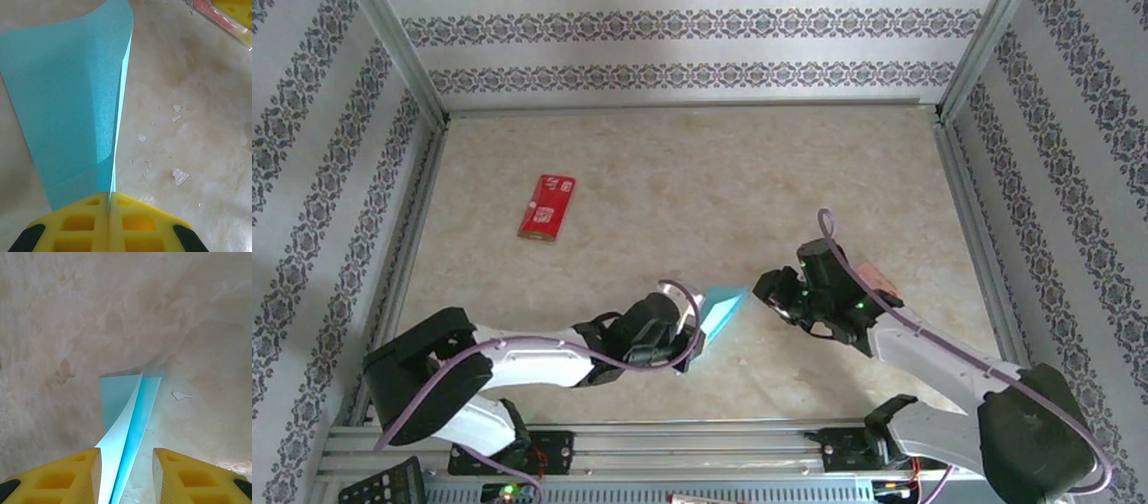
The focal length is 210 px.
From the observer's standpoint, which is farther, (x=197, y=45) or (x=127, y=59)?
(x=197, y=45)

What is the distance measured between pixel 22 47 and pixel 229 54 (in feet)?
0.718

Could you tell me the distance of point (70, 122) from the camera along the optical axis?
13.2 centimetres

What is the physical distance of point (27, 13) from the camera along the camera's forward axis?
139mm

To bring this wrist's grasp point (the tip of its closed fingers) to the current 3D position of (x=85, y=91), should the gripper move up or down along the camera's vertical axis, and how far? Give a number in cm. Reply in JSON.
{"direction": "up", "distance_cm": 6.0}

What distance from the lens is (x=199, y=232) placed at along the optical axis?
0.158 m

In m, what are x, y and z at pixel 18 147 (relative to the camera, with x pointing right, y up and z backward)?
(-0.062, -0.012, -0.114)

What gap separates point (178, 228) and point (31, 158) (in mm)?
89

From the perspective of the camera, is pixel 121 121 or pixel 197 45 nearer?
pixel 121 121

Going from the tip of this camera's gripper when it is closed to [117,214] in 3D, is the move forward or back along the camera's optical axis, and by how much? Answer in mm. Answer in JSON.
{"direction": "back", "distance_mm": 23}

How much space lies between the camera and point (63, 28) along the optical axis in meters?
0.149

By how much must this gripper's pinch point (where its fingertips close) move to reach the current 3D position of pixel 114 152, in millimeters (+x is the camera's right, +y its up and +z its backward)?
(0, 17, -47)

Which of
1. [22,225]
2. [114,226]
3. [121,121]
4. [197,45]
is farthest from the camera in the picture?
[197,45]

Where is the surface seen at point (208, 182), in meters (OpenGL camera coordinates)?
(0.067, -0.047, -0.176)

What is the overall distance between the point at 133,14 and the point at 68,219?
181 millimetres

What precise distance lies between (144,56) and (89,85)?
0.205ft

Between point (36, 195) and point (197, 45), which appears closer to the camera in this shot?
point (36, 195)

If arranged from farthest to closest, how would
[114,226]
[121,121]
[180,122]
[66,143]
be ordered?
[180,122] > [121,121] > [66,143] > [114,226]

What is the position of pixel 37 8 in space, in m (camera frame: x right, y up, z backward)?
(-0.064, 0.085, -0.143)

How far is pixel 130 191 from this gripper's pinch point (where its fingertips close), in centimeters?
5.0

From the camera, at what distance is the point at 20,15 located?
0.136m

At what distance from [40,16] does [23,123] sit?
8.1cm

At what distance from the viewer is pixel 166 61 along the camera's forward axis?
0.192 meters

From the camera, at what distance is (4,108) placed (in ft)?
0.378

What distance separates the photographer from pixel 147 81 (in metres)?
0.174

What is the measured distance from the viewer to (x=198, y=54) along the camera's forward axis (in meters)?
0.217
